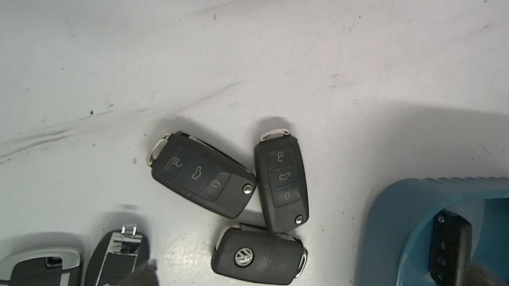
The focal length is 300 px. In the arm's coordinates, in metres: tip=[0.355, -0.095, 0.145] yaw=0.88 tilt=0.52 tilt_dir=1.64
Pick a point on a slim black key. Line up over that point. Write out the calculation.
Slim black key: pixel (194, 169)
Where the gripper would land: (231, 164)
Offset right in the picture ≈ -0.023 m
Offset up in the picture ≈ 0.000 m
Picture right, in the arm's axes = (cos(yaw), sin(yaw)) = (cos(0.88), sin(0.88)) = (0.637, 0.771)
Picture up, in the arm's axes = (-sin(yaw), cos(yaw)) = (-0.771, 0.637)
Move = offset right · picture right + offset up · picture up = -0.023 · (0.637, 0.771) + 0.000 · (-0.771, 0.637) = (-0.015, -0.018) m
Goal = tip + move = (0.355, -0.095) + (-0.015, -0.018) = (0.340, -0.113) m
Length of the move = √((-0.015)² + (-0.018)²) = 0.023 m
Already lined up (within 0.02 m)? 0.023 ≥ 0.02, so no
